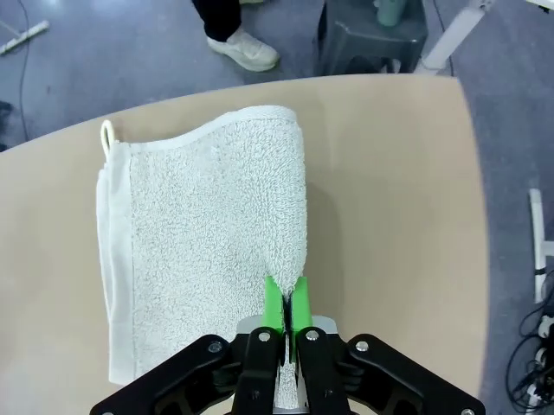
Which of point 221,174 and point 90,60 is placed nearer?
point 221,174

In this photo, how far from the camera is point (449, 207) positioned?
0.210 m

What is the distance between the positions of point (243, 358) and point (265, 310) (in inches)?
1.11

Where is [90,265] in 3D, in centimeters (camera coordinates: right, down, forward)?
(-15.6, 4.3, 22.6)

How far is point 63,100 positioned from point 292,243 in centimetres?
158.6

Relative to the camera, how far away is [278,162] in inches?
5.67

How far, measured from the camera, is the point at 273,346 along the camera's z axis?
0.324 ft

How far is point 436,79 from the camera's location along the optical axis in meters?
0.216

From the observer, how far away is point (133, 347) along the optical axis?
184 millimetres

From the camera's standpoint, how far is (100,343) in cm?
22.3

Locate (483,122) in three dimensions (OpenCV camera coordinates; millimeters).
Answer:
(849, -381, 1065)

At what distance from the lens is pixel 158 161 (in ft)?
0.591

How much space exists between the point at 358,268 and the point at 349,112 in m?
0.112

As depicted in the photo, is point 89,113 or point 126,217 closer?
point 126,217

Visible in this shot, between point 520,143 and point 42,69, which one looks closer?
point 520,143

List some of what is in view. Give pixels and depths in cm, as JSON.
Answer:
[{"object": "folded cream-white towel", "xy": [209, 225], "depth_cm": 16.6}]

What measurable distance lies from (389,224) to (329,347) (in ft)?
0.447

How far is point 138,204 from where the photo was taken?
0.598 feet
